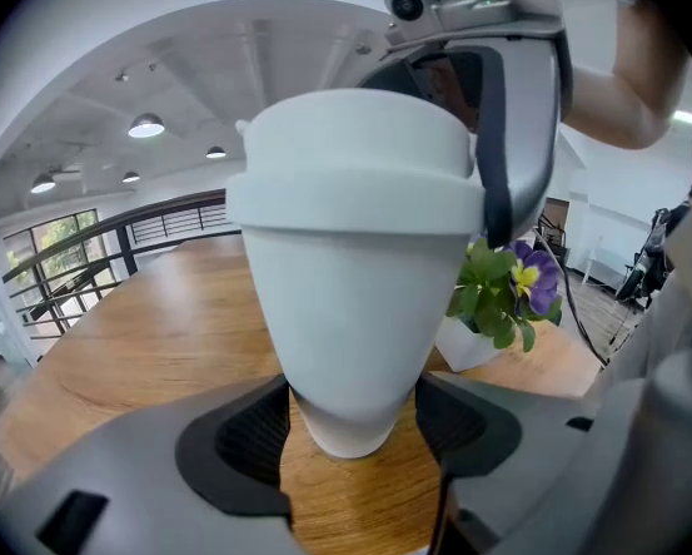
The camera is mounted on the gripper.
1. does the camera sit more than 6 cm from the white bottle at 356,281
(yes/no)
no
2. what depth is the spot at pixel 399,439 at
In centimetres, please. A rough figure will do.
Roughly 12 cm from the viewpoint.
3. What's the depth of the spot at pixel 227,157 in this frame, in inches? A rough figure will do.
Estimated at 164 in.
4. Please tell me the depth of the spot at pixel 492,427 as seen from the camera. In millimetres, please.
Looks like 35 mm.
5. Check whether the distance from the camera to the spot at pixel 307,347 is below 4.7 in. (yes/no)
yes
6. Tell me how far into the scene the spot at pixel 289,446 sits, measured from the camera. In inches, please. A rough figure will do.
It's 5 in away.
